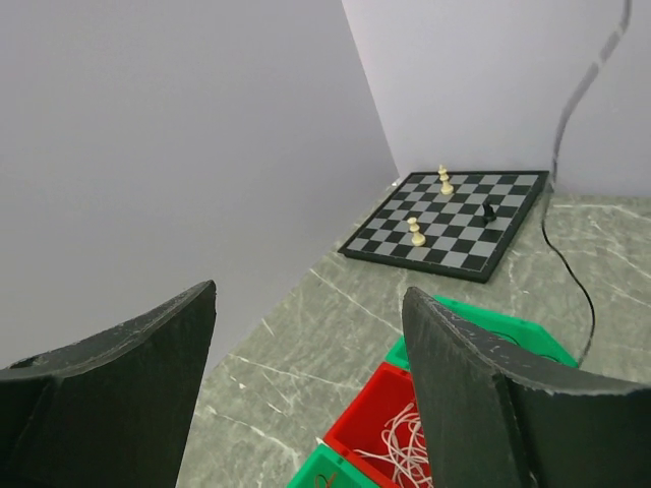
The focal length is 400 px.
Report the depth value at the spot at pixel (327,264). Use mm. 848 millimeters, roughly.
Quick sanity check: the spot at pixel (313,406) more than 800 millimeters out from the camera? Nope.
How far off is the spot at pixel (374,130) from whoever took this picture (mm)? I'd say 944 millimeters.
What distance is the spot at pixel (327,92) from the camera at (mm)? 829 millimeters from the camera.
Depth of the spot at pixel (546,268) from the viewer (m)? It's about 0.610 meters away.
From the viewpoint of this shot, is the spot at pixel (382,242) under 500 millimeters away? Nope.
